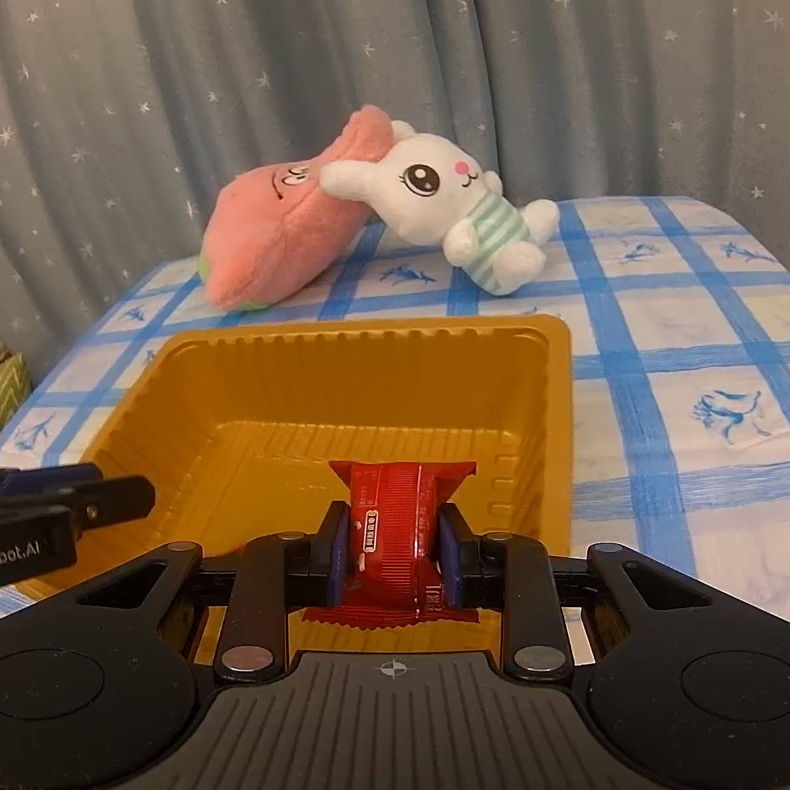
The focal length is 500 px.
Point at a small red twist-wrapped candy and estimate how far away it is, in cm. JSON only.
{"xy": [395, 582], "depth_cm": 11.6}
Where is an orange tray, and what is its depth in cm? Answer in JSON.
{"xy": [236, 419], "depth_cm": 34.8}
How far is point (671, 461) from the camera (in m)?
0.249
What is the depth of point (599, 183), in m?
0.538
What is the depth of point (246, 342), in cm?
31.1
